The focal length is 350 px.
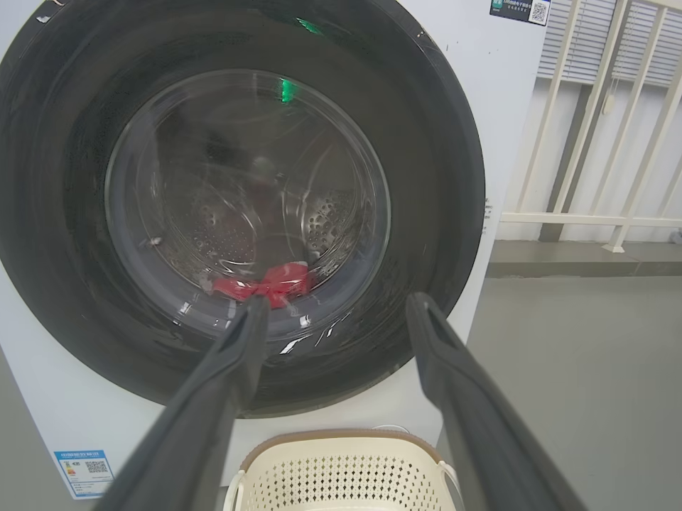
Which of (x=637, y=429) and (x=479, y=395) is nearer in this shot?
(x=479, y=395)

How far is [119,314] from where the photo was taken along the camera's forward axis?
0.374 meters

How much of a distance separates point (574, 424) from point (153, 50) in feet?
3.281

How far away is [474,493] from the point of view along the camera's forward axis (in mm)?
59

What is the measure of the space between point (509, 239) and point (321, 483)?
1.560 meters

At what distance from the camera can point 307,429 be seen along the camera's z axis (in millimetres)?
521

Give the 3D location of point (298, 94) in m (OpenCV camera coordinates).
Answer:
(-0.043, -0.164, 0.360)

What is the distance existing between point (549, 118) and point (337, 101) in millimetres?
1408

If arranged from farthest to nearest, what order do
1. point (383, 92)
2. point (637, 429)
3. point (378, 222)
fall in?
point (637, 429)
point (378, 222)
point (383, 92)

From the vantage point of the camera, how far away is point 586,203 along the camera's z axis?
163.6cm

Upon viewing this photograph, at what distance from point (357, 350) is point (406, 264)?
0.124 m

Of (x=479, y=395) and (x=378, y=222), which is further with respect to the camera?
(x=378, y=222)

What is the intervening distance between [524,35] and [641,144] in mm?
1655

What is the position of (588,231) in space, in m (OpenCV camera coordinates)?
(1.261, -0.123, 1.745)

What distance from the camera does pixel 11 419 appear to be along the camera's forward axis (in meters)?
0.660

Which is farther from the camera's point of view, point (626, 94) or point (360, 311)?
point (626, 94)

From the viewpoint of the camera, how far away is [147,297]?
402 millimetres

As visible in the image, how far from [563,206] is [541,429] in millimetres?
1253

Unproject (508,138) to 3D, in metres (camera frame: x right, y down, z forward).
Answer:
(0.192, -0.134, 0.401)

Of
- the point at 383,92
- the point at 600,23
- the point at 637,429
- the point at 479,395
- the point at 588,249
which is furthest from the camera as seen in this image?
the point at 588,249

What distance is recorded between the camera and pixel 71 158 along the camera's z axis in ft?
1.036

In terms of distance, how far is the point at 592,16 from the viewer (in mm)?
1294

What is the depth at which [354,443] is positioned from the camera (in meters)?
0.528
